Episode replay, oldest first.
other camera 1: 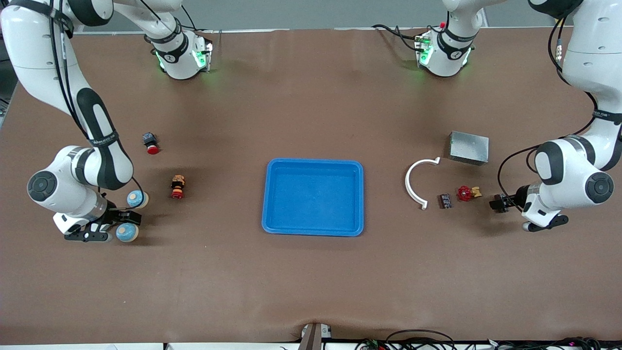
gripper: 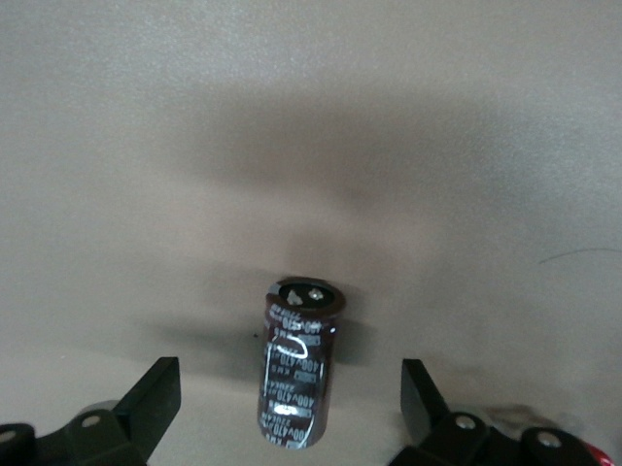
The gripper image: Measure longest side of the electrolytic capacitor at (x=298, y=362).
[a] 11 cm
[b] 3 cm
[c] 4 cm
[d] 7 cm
d
